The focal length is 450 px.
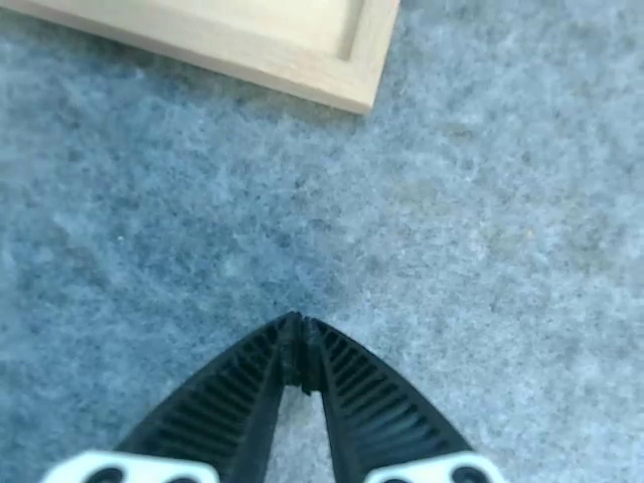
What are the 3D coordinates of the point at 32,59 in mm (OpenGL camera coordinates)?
(-80, 48, -120)

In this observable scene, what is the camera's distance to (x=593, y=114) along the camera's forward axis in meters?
0.14

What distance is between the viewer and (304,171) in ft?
0.42

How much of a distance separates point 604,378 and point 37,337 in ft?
0.53

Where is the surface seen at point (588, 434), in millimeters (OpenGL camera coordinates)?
(76, -58, -136)

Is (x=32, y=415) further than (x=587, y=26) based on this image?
No

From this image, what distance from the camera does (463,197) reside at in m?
0.13

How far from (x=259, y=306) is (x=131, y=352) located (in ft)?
0.12

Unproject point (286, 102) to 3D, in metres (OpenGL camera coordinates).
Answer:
(-0.013, 0.039, -0.127)

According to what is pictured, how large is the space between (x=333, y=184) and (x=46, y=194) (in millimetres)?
75

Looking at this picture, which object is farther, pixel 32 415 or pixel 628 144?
pixel 628 144

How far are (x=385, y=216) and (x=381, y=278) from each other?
0.02 meters

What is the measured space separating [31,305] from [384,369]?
92 mm

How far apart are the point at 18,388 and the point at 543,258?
0.490ft

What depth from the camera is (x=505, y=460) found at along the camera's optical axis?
0.13 metres

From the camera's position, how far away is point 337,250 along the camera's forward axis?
12.8 centimetres

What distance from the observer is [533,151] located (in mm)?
135

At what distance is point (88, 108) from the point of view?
0.398ft

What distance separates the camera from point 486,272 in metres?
0.13

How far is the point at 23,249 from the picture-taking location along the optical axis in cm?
11.8
